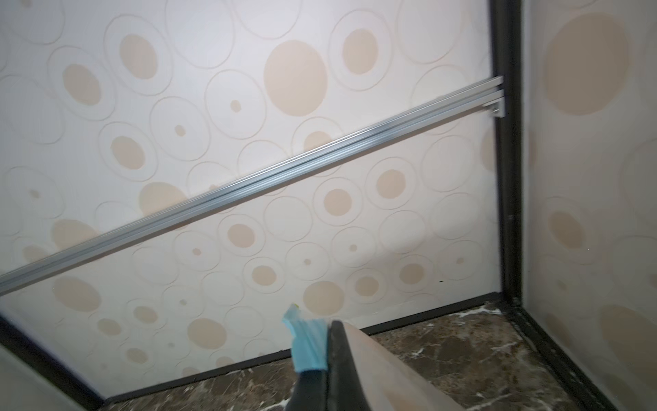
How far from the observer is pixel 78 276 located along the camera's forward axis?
535 mm

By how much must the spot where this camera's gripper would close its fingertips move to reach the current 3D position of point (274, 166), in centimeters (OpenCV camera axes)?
(-9.6, -11.4, 32.1)

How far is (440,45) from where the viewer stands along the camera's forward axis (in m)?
0.360

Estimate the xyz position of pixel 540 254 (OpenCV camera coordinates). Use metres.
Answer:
(0.409, 0.090, 0.438)

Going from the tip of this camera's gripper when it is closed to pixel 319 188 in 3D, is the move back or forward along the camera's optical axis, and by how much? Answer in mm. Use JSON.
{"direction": "forward", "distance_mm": 366}

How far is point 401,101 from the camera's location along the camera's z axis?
1.277 ft

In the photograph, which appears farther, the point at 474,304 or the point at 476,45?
the point at 474,304

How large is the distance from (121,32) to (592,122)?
663 mm

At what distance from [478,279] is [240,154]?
0.593 meters

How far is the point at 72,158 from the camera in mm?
424

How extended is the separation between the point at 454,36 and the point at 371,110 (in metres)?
0.157

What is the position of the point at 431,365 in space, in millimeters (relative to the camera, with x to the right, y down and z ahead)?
(208, 300, 457)

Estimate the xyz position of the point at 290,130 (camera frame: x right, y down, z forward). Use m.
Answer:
(-0.065, -0.123, 0.407)

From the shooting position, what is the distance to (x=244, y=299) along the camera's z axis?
1.890 ft

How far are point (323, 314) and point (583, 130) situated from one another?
57.8 centimetres

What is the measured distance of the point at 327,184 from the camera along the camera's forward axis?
1.504 feet

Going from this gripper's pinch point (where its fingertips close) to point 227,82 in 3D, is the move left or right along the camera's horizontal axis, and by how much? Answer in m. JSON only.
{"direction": "left", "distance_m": 0.164}

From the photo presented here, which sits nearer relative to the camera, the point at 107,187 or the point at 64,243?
the point at 107,187

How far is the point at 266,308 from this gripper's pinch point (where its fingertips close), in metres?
0.554

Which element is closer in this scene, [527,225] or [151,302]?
[527,225]

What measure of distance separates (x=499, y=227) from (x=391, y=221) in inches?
9.07

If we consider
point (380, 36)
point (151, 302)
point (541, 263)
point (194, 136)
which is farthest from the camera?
point (151, 302)

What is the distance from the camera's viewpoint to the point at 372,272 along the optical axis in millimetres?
546

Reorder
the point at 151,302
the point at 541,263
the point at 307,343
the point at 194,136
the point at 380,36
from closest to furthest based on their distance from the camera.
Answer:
the point at 307,343, the point at 380,36, the point at 194,136, the point at 541,263, the point at 151,302

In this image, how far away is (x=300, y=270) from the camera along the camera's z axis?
1.790ft

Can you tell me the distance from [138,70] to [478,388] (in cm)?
76.1

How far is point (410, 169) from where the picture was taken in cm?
44.9
